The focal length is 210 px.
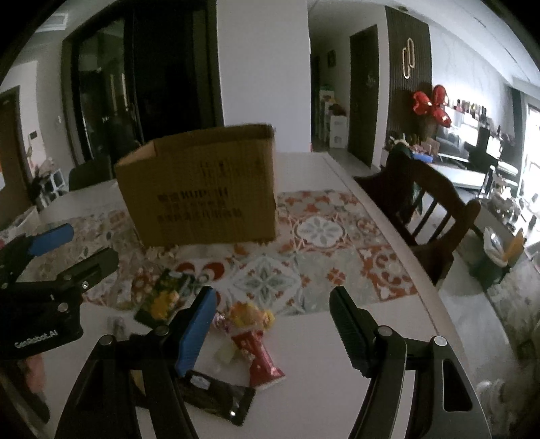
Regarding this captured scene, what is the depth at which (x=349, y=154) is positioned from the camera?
3030 mm

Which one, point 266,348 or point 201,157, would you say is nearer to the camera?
point 266,348

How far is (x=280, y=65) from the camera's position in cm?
102.4

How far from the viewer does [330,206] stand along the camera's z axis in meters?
0.386

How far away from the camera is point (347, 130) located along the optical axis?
3049mm

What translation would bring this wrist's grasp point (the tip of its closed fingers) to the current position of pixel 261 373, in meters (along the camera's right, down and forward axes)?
(-0.011, 0.084, 0.020)

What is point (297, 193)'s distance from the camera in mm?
430

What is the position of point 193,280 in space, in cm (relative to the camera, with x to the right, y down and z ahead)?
(-10.5, 6.3, 25.6)

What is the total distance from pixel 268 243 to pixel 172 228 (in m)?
0.148

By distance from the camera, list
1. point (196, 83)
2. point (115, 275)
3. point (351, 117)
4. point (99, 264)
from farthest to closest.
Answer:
1. point (351, 117)
2. point (196, 83)
3. point (115, 275)
4. point (99, 264)

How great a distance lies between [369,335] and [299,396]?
4.94 inches

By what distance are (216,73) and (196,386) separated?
148.9 cm

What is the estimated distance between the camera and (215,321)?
0.621 ft

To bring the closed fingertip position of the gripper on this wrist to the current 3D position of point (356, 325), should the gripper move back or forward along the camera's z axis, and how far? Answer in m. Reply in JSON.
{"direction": "back", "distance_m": 0.050}

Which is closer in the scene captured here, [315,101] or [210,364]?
[210,364]

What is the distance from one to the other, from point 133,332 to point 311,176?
1.605ft

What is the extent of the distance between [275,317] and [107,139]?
6.669ft

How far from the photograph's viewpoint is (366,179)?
0.577 metres

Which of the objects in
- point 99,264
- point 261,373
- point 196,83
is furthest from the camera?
point 196,83

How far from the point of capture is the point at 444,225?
0.357m

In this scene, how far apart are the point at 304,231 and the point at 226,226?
12.1 centimetres

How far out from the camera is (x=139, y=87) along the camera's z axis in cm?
106.7

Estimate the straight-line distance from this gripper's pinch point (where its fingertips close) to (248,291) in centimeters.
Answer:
12.1

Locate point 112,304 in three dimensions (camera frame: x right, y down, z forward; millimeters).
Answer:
(-227, 101, 215)

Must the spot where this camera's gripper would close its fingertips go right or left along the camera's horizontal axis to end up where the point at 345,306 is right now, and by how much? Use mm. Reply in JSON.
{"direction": "right", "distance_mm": 34}

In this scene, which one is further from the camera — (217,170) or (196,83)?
(196,83)

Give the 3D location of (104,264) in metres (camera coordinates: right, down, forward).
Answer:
(-0.115, 0.022, 0.107)
